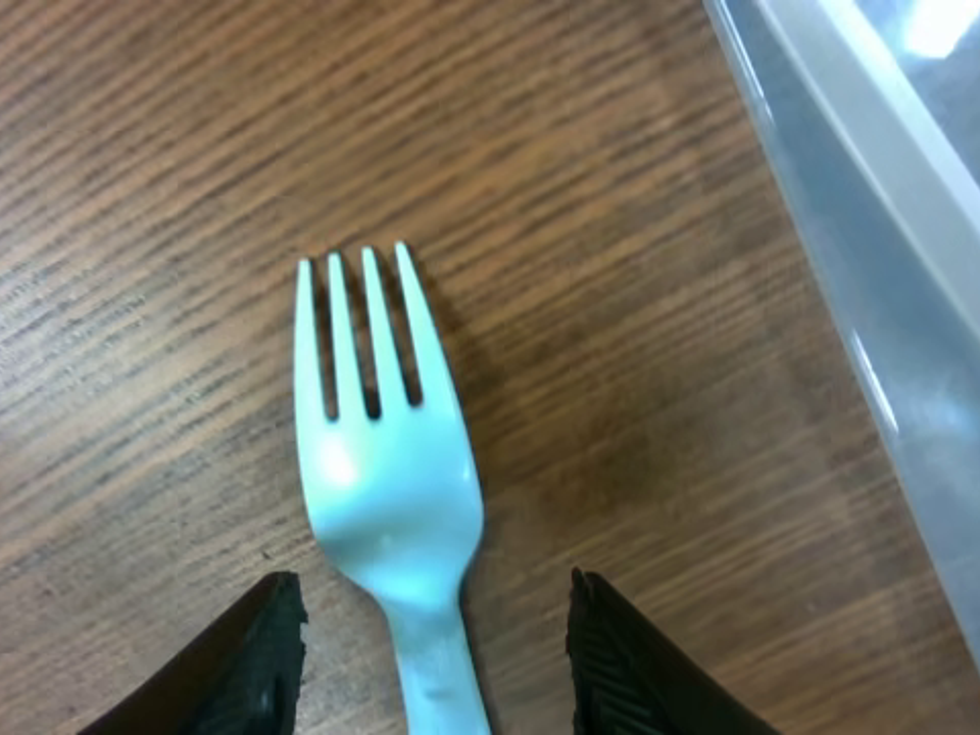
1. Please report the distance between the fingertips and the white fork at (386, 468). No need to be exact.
approximately 2 centimetres
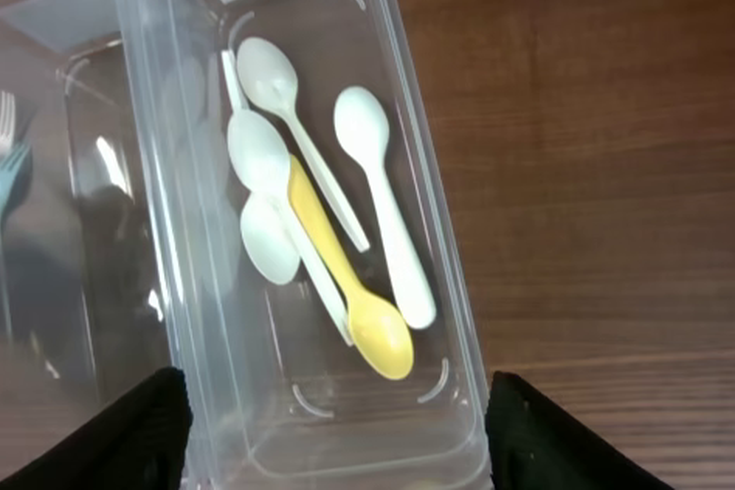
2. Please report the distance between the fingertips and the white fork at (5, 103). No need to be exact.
approximately 41 centimetres
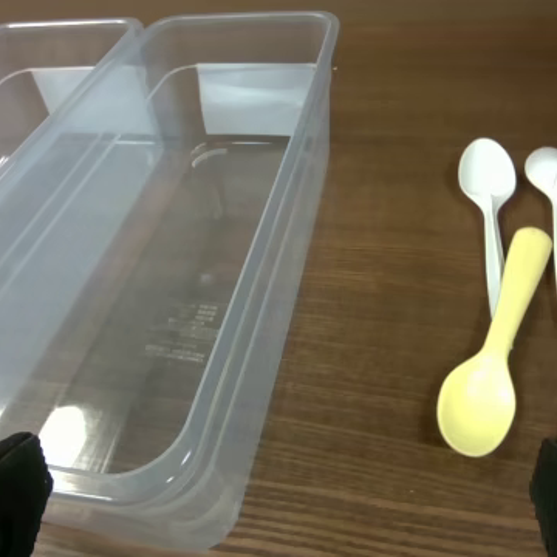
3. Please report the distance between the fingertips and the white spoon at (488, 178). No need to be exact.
approximately 29 centimetres
